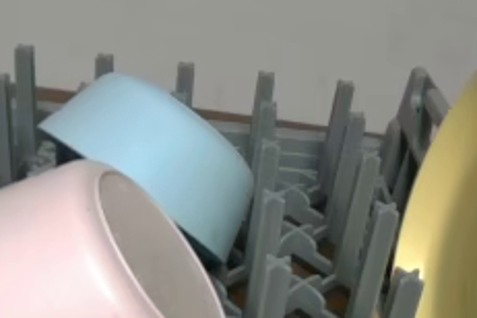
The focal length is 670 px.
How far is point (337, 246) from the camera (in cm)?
39.3
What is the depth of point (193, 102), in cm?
61.2
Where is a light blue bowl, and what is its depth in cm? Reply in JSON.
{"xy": [124, 124], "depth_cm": 30.8}
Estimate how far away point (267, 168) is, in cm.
38.1
